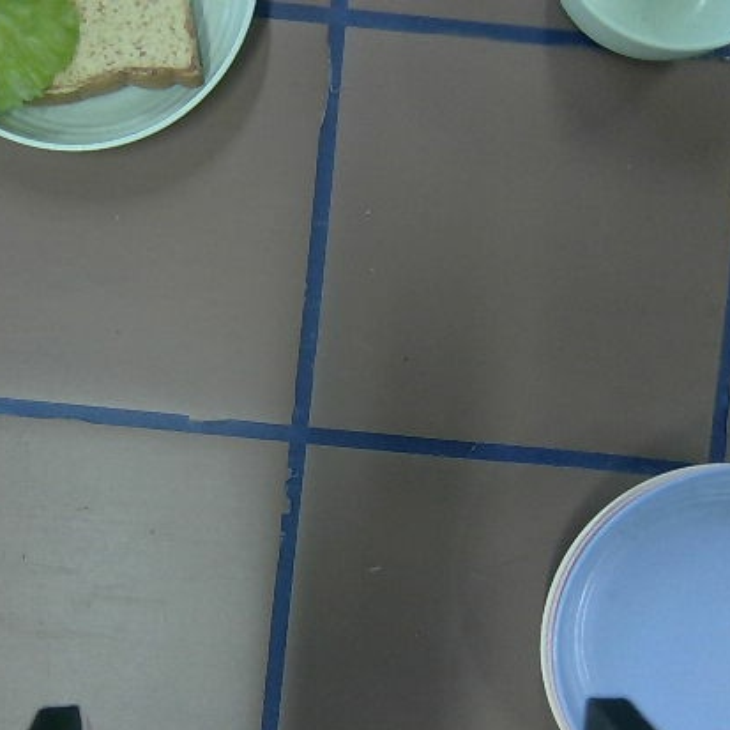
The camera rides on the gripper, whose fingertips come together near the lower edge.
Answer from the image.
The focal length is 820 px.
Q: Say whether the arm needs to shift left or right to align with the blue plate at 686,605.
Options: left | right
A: right
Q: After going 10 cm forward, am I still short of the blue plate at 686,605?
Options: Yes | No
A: Yes
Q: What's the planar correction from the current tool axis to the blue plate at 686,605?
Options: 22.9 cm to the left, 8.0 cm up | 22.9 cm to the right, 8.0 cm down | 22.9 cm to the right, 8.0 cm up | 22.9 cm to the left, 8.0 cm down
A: 22.9 cm to the right, 8.0 cm down
